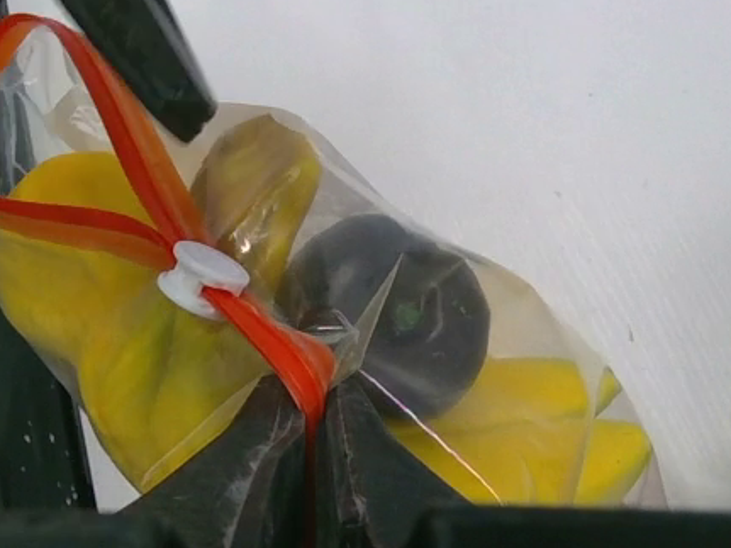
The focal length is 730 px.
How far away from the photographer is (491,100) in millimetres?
458

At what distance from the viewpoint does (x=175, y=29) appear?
0.116 metres

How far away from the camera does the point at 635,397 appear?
0.385 metres

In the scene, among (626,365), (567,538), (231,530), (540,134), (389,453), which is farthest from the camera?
(540,134)

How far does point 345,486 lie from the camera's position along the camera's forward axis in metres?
0.085

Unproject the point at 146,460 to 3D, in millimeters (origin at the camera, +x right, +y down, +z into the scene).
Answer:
(-52, 44, 168)

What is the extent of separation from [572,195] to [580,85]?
0.247 ft

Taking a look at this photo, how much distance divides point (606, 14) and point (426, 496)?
1.499 feet

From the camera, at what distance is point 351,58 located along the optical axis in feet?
1.575

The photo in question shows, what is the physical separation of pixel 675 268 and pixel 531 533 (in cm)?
40.8

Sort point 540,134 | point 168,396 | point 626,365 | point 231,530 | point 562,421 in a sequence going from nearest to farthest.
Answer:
point 231,530 → point 168,396 → point 562,421 → point 626,365 → point 540,134

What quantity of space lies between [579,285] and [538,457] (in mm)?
245

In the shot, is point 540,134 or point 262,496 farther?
point 540,134

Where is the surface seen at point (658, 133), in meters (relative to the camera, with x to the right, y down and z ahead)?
(0.171, -0.082, 0.439)

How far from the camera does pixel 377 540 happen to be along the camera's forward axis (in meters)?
0.063

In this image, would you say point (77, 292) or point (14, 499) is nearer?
point (77, 292)

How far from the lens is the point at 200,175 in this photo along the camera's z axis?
0.566 ft

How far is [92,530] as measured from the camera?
0.113ft

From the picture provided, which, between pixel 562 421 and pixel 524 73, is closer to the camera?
pixel 562 421

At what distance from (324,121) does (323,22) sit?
78mm

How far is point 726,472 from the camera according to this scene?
367mm

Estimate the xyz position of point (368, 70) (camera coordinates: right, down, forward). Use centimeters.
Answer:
(0.1, -13.1, 47.6)

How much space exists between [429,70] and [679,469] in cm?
27.4
